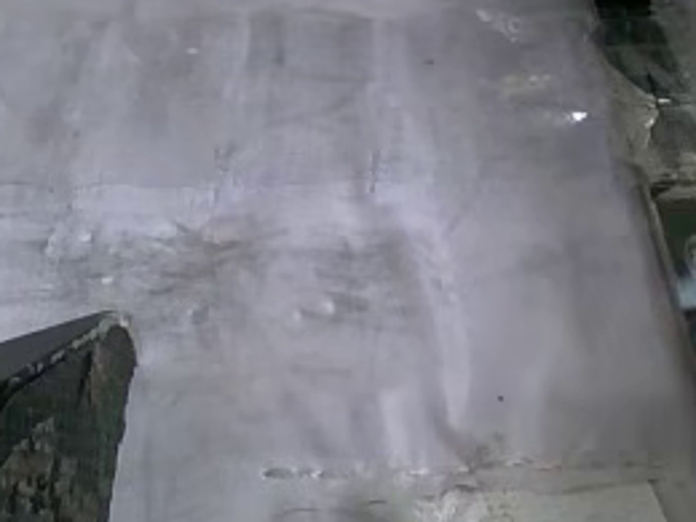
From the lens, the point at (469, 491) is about 99 mm away.
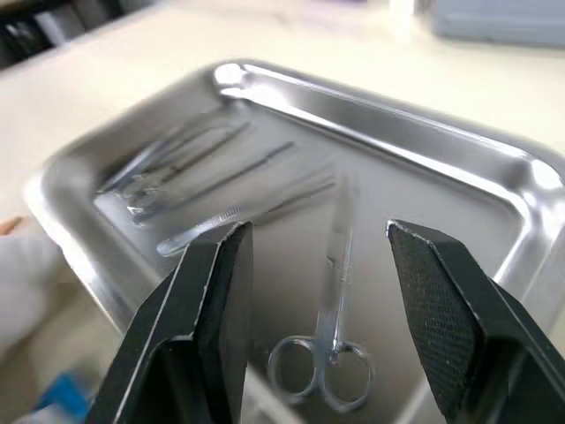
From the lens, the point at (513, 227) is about 192 mm away.
